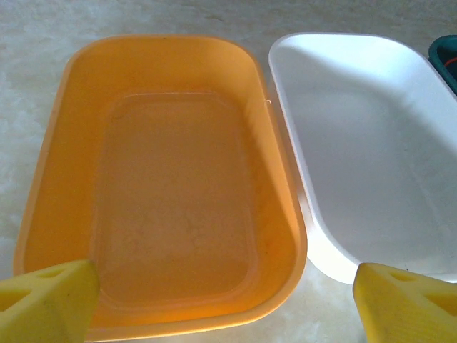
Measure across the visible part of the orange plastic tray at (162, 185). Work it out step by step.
Physical span ≈ 16.0 cm
Edge pixels: (29, 195), (288, 174)
Span in pixels = √((288 - 29)² + (195 - 174)²) = 260 px
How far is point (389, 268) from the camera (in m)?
0.084
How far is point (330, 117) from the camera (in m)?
0.308
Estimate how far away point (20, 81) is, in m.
0.303
